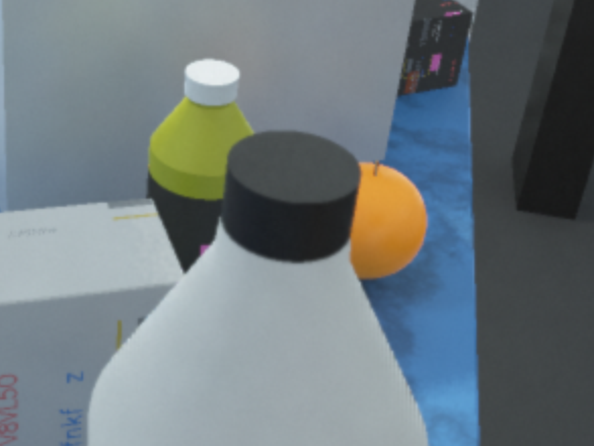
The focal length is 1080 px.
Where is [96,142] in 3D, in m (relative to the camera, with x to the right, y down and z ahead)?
(-0.135, -0.053, 0.718)

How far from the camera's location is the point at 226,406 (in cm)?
24.7

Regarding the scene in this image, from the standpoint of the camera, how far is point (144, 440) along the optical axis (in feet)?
0.841

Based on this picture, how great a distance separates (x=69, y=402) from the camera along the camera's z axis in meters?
0.442

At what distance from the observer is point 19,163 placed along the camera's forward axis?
0.698 meters

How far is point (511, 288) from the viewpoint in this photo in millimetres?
2247

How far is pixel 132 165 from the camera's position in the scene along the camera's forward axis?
2.437ft

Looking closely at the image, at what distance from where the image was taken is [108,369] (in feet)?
0.931

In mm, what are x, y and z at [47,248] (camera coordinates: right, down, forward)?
(-101, 11, 432)

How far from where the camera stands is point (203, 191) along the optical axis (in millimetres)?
608

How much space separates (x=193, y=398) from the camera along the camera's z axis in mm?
250
